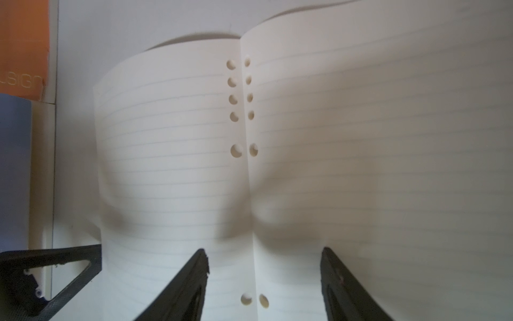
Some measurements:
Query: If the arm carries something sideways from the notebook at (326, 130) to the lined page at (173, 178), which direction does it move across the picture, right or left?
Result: left
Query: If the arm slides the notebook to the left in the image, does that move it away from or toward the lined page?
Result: toward
